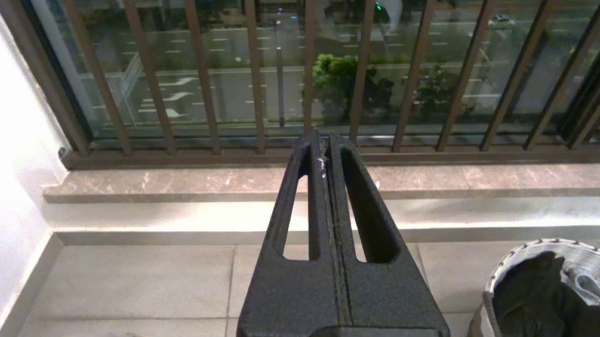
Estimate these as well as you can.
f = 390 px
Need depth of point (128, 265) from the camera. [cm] Around 123.7 cm.
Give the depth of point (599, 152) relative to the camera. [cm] Approximately 114.6 cm.
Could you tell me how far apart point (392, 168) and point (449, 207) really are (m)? My estimate is 0.229 m.
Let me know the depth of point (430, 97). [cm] Roughly 104.2 cm.
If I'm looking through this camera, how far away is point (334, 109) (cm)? 106.7 cm from the camera.
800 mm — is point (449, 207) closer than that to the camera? No
